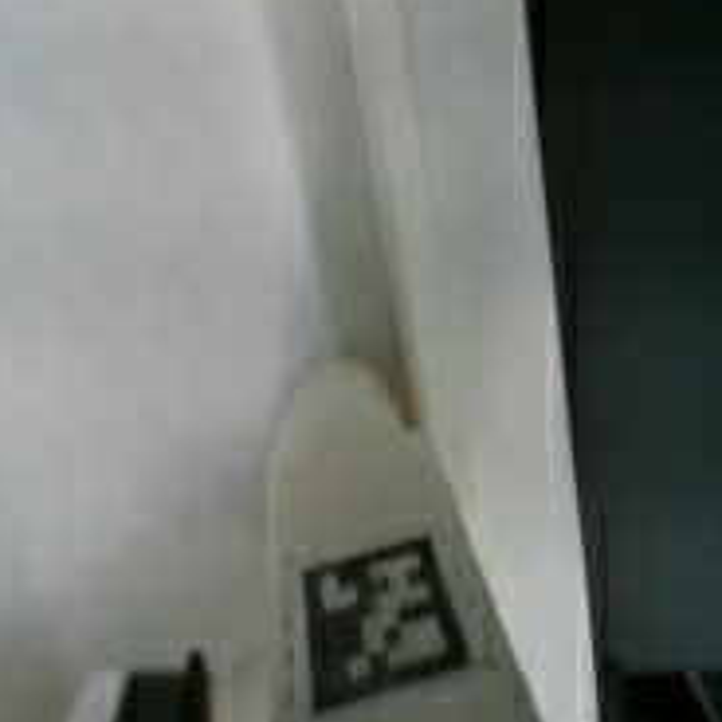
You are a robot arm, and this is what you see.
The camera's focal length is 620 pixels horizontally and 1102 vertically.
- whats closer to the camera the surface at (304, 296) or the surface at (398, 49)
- the surface at (398, 49)
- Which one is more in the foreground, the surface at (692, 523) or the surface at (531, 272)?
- the surface at (531, 272)
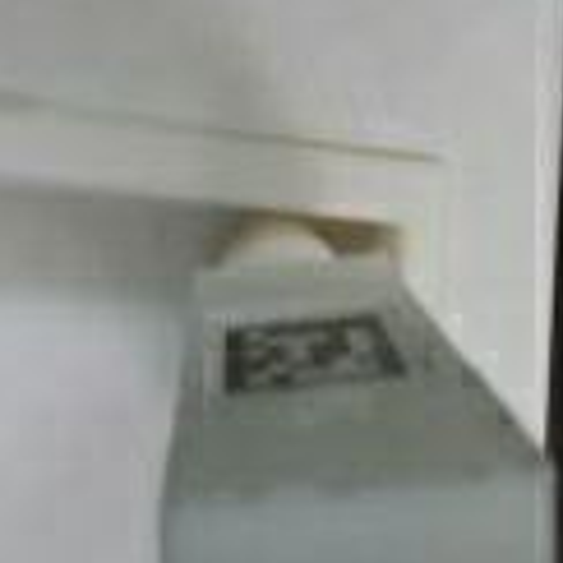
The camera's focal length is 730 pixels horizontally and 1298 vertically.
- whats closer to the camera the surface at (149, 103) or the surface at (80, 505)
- the surface at (149, 103)
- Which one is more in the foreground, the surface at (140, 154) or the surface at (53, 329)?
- the surface at (140, 154)
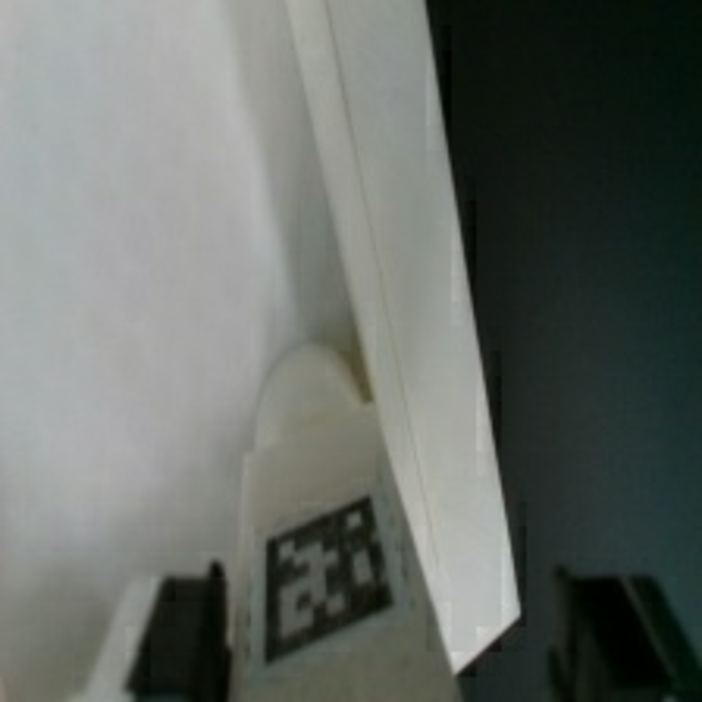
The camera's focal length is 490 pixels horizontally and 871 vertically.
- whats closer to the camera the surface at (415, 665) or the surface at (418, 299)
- the surface at (415, 665)
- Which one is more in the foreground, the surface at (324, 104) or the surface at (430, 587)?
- the surface at (324, 104)
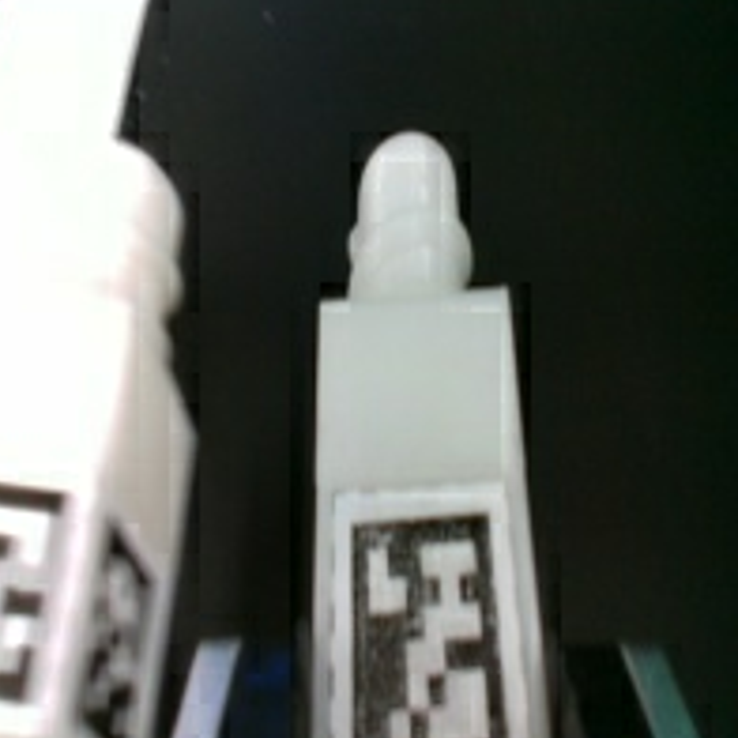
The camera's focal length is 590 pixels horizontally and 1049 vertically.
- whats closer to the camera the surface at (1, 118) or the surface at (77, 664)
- the surface at (77, 664)
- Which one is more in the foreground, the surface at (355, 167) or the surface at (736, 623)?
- the surface at (736, 623)
